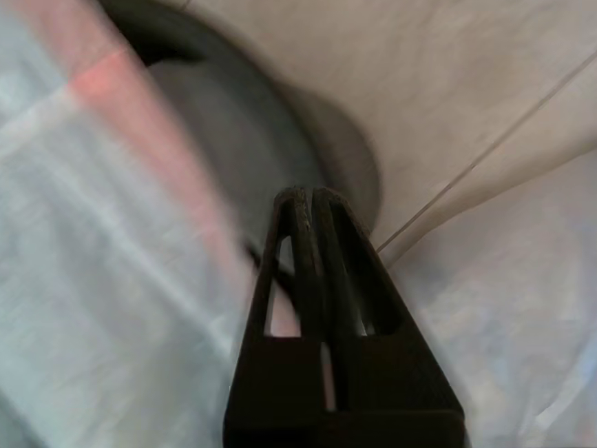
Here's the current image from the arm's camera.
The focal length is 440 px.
Query: checking depth order, the point at (x=408, y=73) or the point at (x=505, y=291) nearer the camera?
Result: the point at (x=505, y=291)
Query: checking depth order, the point at (x=425, y=9) or the point at (x=503, y=302) nearer the camera?
Result: the point at (x=503, y=302)
Query: Next, the distance between the point at (x=408, y=73) and the point at (x=505, y=291). Answer in centimeters.
Result: roughly 18.4 centimetres
Query: Tell me the distance from the viewpoint to the point at (x=573, y=152). Answer in centimeters.
Result: roughly 33.2 centimetres
Query: Depth to the point at (x=577, y=217), please. Answer in centimeters.
Result: roughly 29.4 centimetres
Query: How far does the point at (x=569, y=89) lie from the point of view of this shot, in centimeters?
Result: roughly 32.7 centimetres
Query: Kindly provide the distance between the point at (x=573, y=152) and the point at (x=577, y=217). Answer in centimeters.
Result: roughly 6.5 centimetres
Query: Quick check: how far is the point at (x=569, y=89) from the point at (x=425, y=9), in centimeters?
Result: roughly 12.1 centimetres
